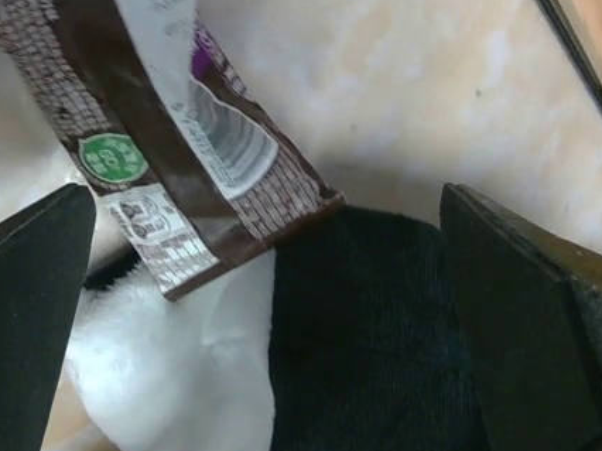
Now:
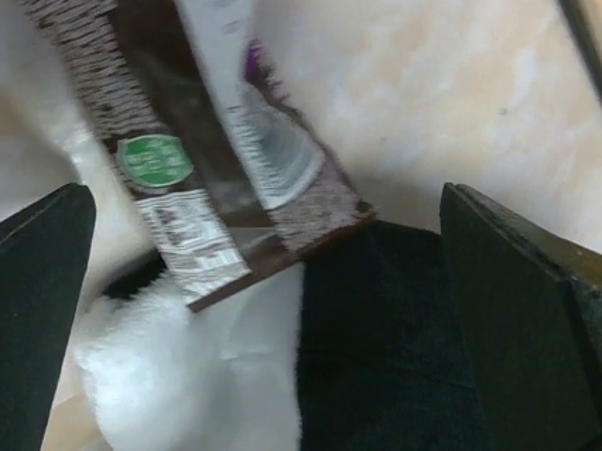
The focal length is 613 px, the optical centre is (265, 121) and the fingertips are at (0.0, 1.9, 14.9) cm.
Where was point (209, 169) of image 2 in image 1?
[163, 164]
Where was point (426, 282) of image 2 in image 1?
[394, 264]
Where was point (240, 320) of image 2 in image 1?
[219, 307]
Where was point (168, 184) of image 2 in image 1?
[128, 179]
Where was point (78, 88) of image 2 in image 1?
[34, 93]
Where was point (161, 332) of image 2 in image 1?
[138, 321]
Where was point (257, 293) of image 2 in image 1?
[233, 280]
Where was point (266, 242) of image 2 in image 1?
[231, 231]
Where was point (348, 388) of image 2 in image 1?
[319, 367]
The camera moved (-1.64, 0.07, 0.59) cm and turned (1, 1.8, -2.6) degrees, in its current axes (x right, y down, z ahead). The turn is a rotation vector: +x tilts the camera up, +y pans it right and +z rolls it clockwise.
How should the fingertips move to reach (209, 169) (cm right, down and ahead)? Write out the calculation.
In image 1: (163, 164)
Lens distortion: small
Corrected for the turn = (163, 164) rotated by (-1, -1.8, 2.6) degrees = (141, 170)
Parallax in x = 141 - 209 = -68 px
Pixels from centre = 141 - 265 = -124 px
Depth = (focal length · move right - pixels from centre · move ahead) / parallax = (613 · (-1.64) - (-124) · 0.59) / (-68) = (-1005.32 - (-73.16)) / (-68) = -932.16 / (-68) = 13.7 cm
Right of the camera = (x - centre x) · depth / focal length = (209 - 265) · 13.7 / 613 = -1.3 cm
Down from the camera = (y - centre y) · depth / focal length = (169 - 121) · 13.7 / 613 = 1.1 cm
From the fingertips = (right, down, depth) - fingertips = (-1.3, 1.1, 13.7) - (0.0, 1.9, 14.9) = (-1.3, -0.8, -1.2) cm
Between the fingers? maybe
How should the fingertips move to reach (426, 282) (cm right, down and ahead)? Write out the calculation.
In image 1: (394, 264)
Lens distortion: small
Corrected for the turn = (394, 264) rotated by (-1, -1.8, 2.6) degrees = (368, 280)
Parallax in x = 368 - 426 = -58 px
Pixels from centre = 368 - 265 = 103 px
Depth = (focal length · move right - pixels from centre · move ahead) / parallax = (613 · (-1.64) - 103 · 0.59) / (-58) = (-1005.32 - 60.77) / (-58) = -1066.09 / (-58) = 18.4 cm
Right of the camera = (x - centre x) · depth / focal length = (426 - 265) · 18.4 / 613 = 4.8 cm
Down from the camera = (y - centre y) · depth / focal length = (282 - 121) · 18.4 / 613 = 4.8 cm
From the fingertips = (right, down, depth) - fingertips = (4.8, 4.8, 18.4) - (0.0, 1.9, 14.9) = (4.8, 2.9, 3.5) cm
Between the fingers? no
